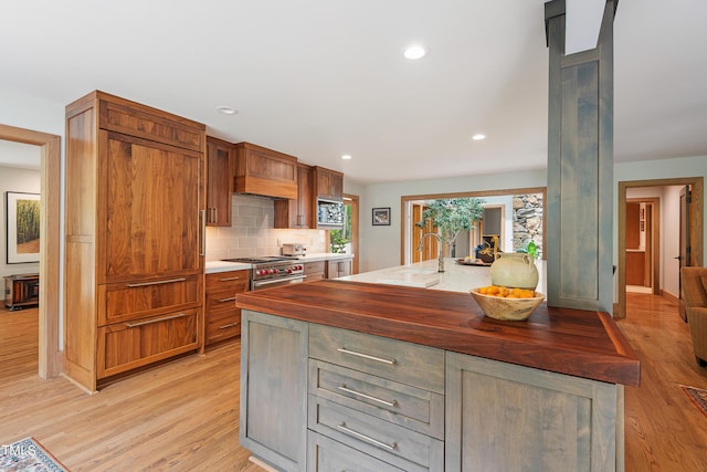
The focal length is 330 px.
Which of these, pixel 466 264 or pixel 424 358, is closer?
pixel 424 358

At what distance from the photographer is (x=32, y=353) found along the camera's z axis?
131 inches

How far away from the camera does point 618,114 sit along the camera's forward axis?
3029mm

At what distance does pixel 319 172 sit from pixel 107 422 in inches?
154

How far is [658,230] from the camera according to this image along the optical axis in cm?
680

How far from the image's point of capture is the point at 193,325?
3188 mm

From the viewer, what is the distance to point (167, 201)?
2.92 meters

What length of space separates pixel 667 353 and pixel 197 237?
497 cm

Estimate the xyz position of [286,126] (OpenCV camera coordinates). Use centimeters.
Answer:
(-67, -110, 333)

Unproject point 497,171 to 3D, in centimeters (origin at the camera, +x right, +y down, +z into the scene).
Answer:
(243, -108, 559)

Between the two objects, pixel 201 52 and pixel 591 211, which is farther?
pixel 201 52

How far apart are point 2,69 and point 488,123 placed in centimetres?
374

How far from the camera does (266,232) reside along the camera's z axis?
15.8 ft

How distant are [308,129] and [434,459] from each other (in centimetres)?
304

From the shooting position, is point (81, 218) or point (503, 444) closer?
point (503, 444)

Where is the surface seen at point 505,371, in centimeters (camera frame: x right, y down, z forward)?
(48, 43, 106)

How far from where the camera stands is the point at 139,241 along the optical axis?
273 centimetres

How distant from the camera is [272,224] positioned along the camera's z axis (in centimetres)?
491

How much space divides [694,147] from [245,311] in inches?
221

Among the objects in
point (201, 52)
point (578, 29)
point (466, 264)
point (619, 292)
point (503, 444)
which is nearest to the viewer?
point (503, 444)

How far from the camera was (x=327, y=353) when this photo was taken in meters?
1.44

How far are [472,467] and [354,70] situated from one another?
7.17 ft

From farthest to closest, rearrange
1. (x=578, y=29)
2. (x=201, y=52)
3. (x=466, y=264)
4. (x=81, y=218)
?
(x=466, y=264)
(x=81, y=218)
(x=201, y=52)
(x=578, y=29)
